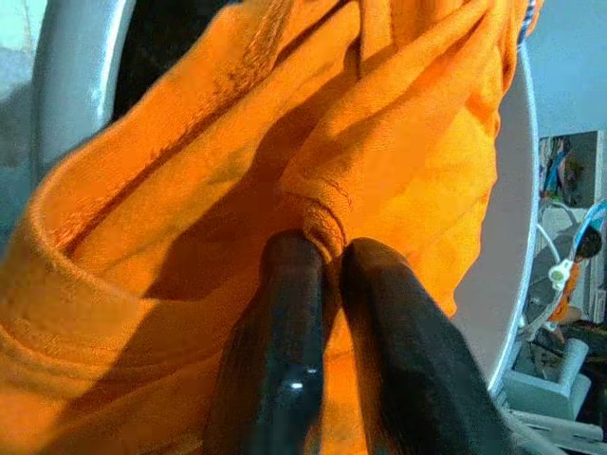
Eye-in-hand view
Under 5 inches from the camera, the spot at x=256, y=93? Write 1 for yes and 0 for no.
1
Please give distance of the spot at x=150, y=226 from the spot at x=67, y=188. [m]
About 0.020 metres apart.
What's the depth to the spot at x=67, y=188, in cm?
I'd say 8.4 centimetres.
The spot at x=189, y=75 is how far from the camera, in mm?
I'd estimate 95 millimetres.
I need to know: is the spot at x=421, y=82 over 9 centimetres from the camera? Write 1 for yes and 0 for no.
1
